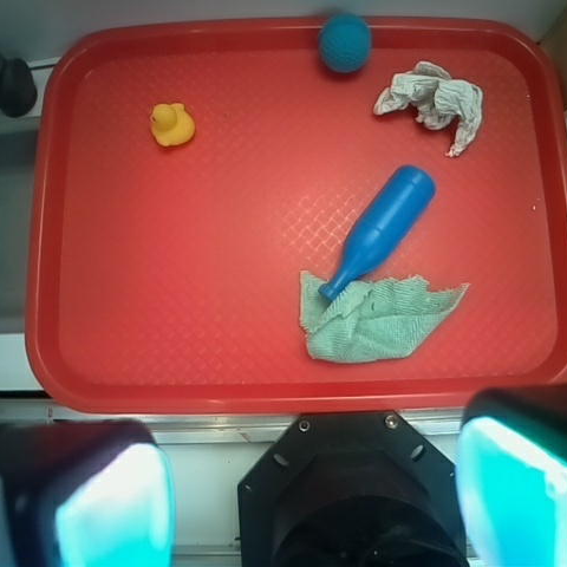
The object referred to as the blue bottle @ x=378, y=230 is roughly 10.9 cm long.
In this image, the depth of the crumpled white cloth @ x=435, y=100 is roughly 26.6 cm.
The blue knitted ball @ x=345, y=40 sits 27.3 cm from the camera.
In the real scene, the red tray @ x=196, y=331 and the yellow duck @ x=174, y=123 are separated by 15.4 cm, point to point.
